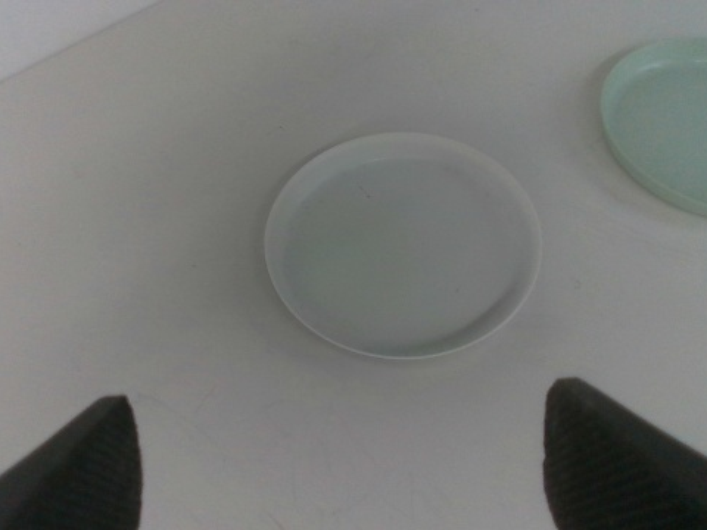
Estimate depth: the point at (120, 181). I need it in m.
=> 0.524 m
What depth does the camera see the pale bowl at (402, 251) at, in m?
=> 0.468 m
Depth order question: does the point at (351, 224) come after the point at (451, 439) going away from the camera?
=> yes
